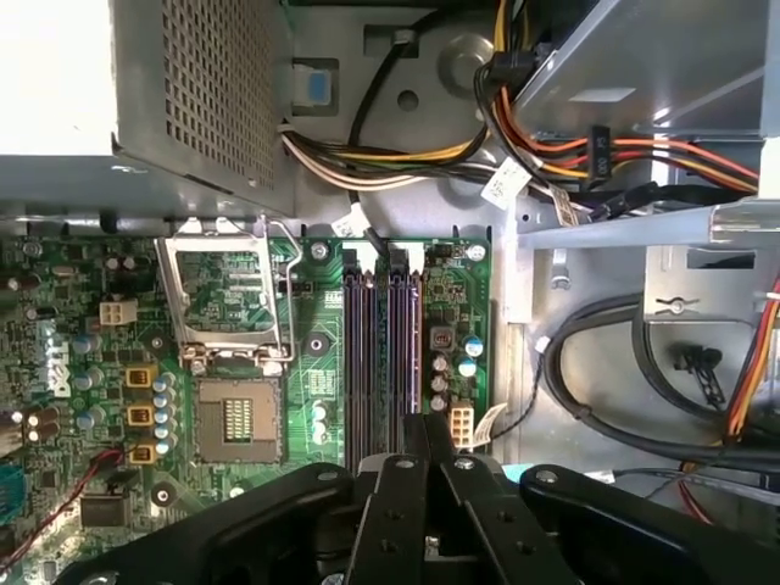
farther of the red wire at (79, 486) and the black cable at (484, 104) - the red wire
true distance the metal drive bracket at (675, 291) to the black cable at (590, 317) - 5.1 centimeters
